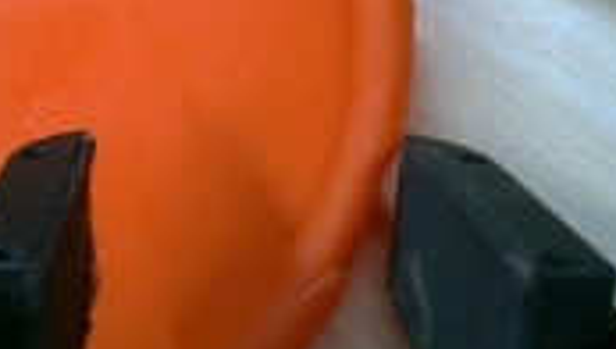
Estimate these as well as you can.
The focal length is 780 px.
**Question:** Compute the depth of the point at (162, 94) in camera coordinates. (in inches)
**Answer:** 5 in

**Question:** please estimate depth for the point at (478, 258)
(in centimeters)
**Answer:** 8 cm

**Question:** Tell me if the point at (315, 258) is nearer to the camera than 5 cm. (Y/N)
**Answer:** N

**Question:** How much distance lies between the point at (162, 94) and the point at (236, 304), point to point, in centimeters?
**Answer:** 4 cm

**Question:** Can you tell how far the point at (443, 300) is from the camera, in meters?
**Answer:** 0.09 m

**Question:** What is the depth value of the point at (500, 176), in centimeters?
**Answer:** 9 cm

